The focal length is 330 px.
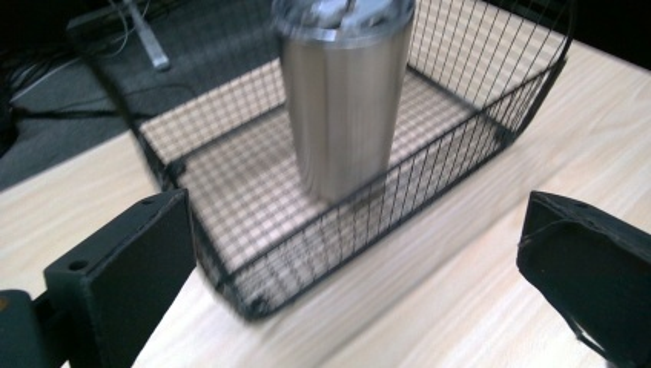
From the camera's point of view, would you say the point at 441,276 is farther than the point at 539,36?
No

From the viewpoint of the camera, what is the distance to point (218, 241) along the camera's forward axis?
30.1 cm

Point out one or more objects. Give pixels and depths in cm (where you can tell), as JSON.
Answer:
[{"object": "basket", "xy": [453, 141]}, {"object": "tumbler", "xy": [346, 91], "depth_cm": 20.4}]

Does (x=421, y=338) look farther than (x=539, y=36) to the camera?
No

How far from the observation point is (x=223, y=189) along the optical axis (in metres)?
0.336

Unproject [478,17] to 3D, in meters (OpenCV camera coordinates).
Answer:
(0.237, -0.255, 0.506)

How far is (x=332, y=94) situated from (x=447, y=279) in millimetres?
174

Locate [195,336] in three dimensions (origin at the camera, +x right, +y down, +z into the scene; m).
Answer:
(-0.098, 0.118, 0.253)

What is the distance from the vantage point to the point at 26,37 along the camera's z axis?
150.8cm

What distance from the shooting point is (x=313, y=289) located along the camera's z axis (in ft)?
0.883

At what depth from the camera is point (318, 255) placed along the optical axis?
281 millimetres

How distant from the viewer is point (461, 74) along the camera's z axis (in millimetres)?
421

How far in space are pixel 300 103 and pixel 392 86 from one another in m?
0.062

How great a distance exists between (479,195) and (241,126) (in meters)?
0.266

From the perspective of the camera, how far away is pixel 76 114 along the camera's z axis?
141.0cm

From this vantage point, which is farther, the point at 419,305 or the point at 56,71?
the point at 56,71

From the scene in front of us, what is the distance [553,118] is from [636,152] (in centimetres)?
7.9

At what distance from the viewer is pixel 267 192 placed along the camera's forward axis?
33.0 centimetres
